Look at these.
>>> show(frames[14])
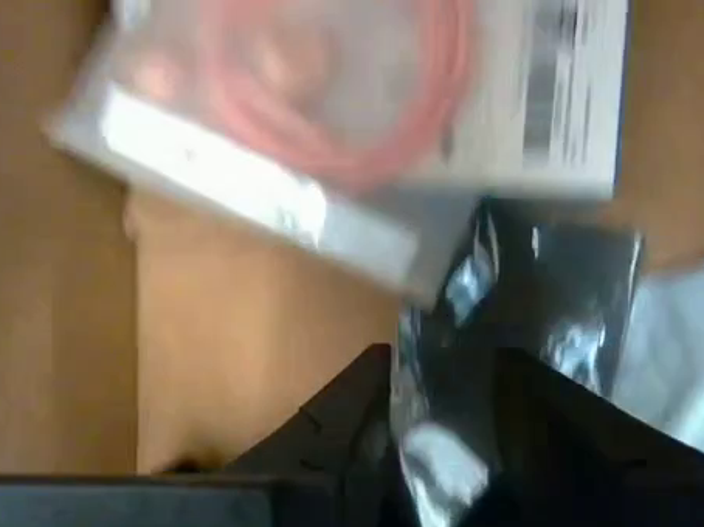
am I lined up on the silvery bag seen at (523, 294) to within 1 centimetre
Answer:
no
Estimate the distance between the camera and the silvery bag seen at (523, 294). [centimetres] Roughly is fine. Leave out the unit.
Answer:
14
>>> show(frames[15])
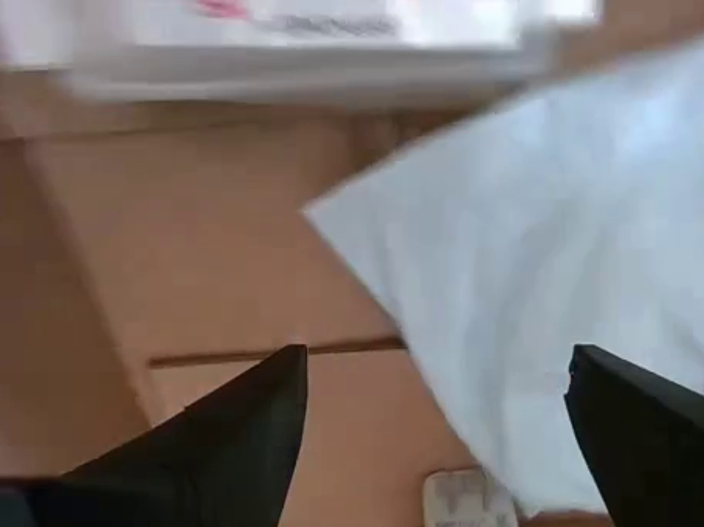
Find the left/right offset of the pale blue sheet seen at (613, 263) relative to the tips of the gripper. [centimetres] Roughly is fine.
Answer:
right by 6
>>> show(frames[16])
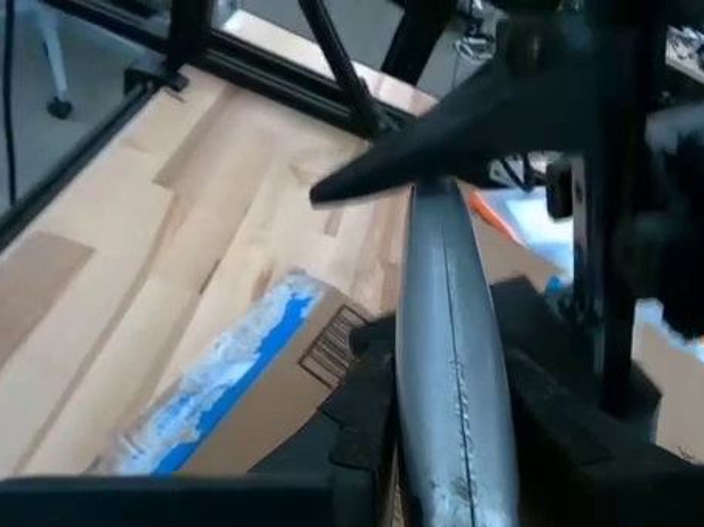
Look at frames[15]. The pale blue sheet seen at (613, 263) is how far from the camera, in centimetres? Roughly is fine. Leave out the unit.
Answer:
17
